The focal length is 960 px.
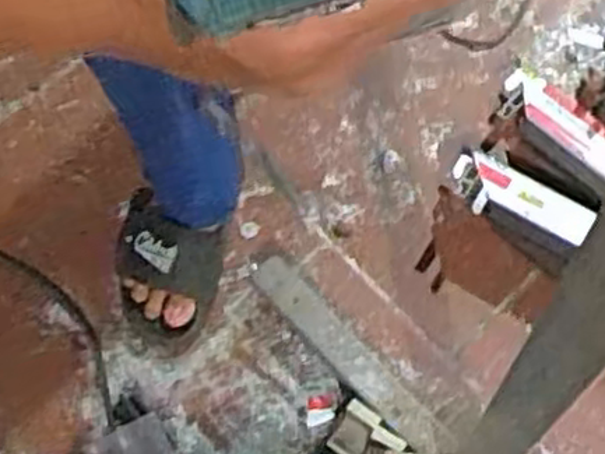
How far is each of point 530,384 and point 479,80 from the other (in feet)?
2.341

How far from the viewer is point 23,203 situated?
1.123 meters

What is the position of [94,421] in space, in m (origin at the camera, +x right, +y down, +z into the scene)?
(-0.219, 0.205, 1.028)

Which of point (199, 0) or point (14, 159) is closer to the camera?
point (199, 0)

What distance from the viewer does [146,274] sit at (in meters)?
1.059

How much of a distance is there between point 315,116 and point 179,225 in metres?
0.258

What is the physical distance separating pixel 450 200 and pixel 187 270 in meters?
0.319

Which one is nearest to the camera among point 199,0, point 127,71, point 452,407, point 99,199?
point 199,0

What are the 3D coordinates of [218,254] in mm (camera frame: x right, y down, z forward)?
(-93, 31, 1078)

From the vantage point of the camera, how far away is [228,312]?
3.518 feet

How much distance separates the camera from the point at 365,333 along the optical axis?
1.053 metres

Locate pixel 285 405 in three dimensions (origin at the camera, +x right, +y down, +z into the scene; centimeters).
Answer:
(-1.8, 19.1, 103.6)

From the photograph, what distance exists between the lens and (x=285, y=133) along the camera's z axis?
3.849 feet

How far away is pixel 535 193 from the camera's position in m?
1.008

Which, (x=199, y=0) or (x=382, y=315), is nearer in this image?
(x=199, y=0)

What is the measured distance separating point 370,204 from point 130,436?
376 mm

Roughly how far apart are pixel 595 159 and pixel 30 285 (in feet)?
2.161

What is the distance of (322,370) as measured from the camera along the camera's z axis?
3.444ft

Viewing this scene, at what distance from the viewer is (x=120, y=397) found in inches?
40.50

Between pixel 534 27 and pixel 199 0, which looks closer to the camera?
pixel 199 0

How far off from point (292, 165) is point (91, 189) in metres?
0.240

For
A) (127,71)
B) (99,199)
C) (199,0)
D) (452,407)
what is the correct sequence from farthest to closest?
(99,199) > (452,407) > (127,71) > (199,0)

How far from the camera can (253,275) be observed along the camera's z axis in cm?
108.1
